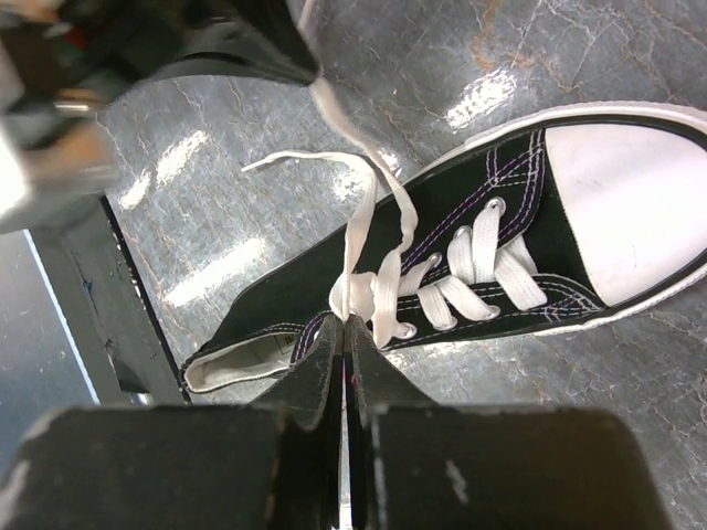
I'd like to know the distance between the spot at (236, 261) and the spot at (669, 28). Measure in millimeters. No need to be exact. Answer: 256 mm
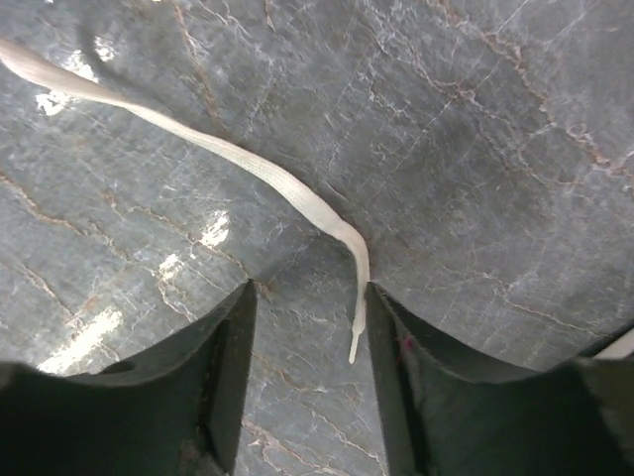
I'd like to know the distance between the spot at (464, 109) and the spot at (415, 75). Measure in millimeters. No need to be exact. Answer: 21 mm
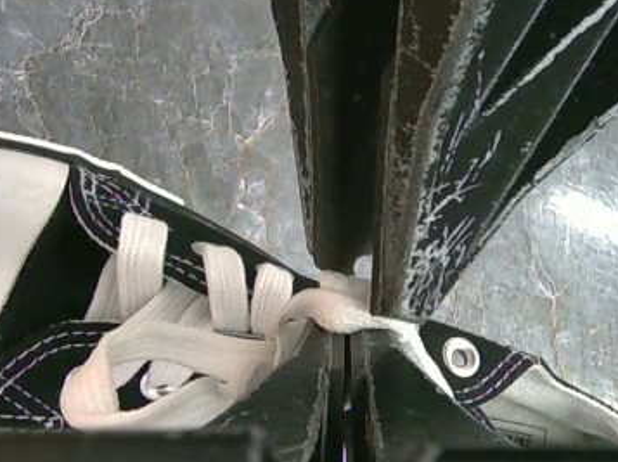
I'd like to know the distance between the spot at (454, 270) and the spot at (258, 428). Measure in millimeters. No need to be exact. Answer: 47 mm
